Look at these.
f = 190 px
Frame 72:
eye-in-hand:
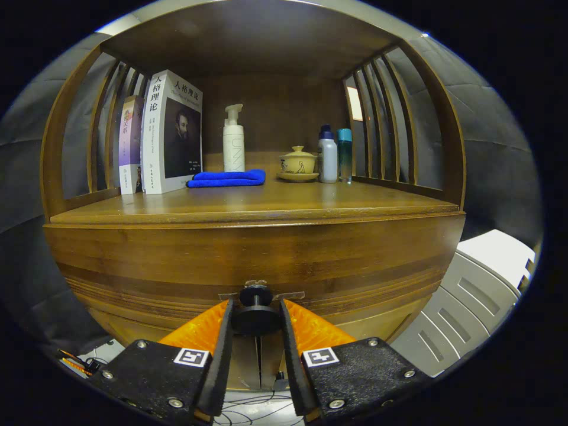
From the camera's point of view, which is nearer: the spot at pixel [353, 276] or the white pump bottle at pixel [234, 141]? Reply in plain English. The spot at pixel [353, 276].
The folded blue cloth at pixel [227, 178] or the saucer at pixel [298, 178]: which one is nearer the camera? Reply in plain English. The folded blue cloth.
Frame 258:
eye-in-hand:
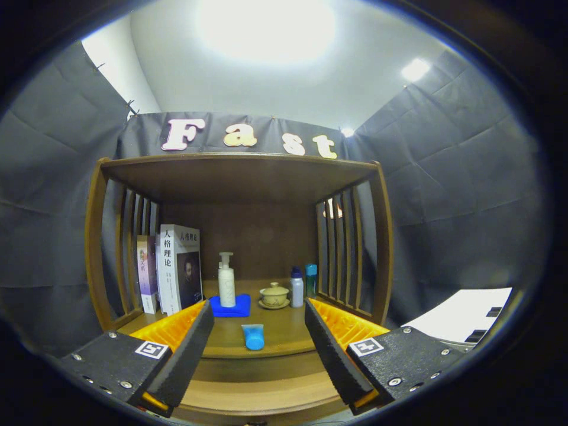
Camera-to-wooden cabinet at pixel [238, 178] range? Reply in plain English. Maybe 39.1 cm.
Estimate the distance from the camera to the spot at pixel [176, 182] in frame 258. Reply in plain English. It's 37.3 cm away.
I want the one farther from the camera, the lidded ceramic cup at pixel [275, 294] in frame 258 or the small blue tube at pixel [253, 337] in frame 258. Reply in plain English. That would be the lidded ceramic cup.
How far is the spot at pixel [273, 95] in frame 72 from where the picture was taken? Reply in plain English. Approximately 42.7 cm.
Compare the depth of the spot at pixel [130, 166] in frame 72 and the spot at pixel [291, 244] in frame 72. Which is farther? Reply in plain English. The spot at pixel [130, 166] in frame 72 is further.
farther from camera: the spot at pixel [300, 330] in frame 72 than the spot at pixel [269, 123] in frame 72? no
